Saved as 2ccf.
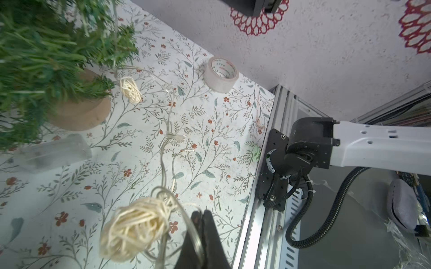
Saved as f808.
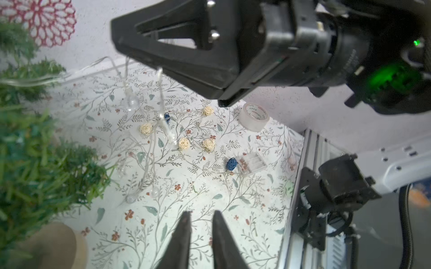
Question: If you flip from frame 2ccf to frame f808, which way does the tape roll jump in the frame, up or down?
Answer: down

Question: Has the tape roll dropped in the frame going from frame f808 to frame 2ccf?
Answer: no

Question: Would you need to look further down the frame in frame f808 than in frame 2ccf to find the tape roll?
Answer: yes

